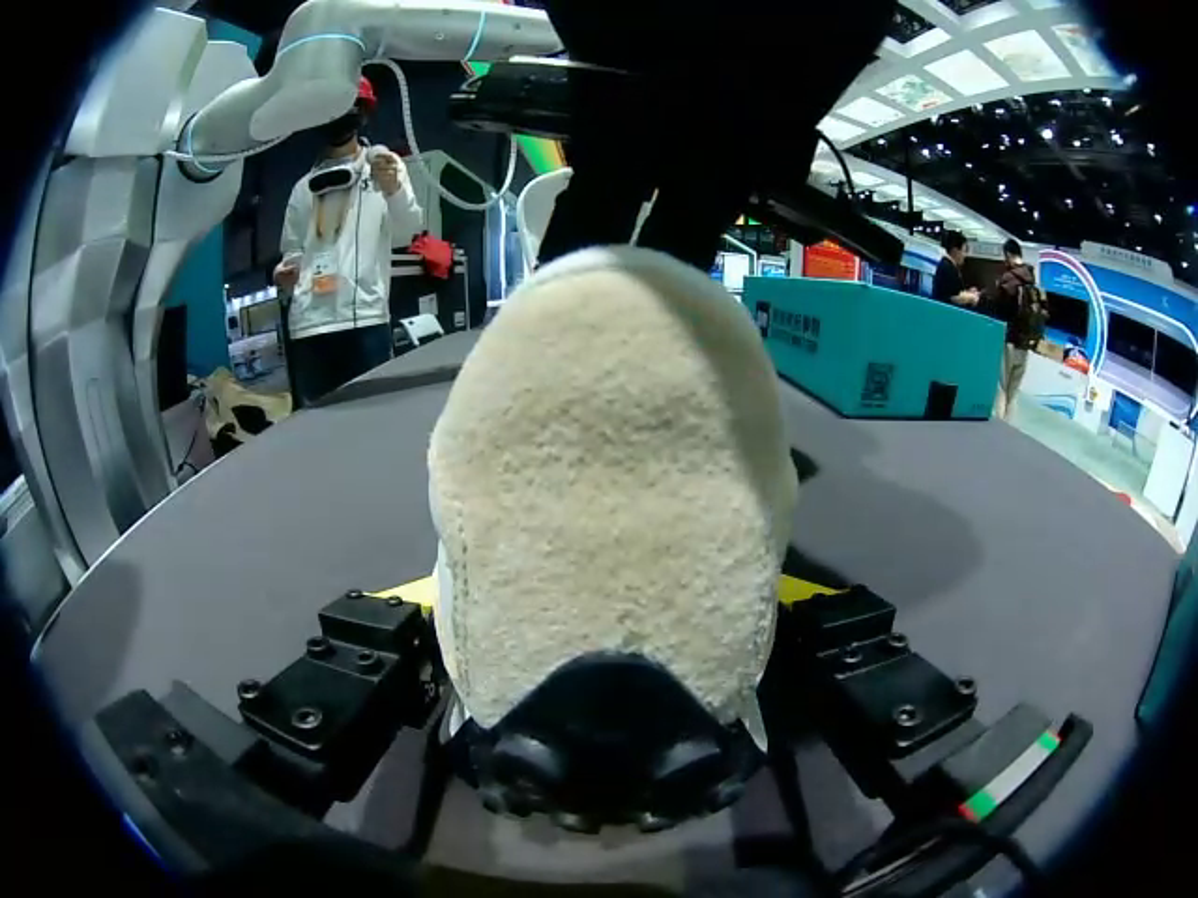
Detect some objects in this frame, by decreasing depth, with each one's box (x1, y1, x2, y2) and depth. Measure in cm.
- red bag: [410, 232, 453, 281]; 201.6 cm
- teal cardboard box: [743, 277, 1005, 419]; 33.3 cm

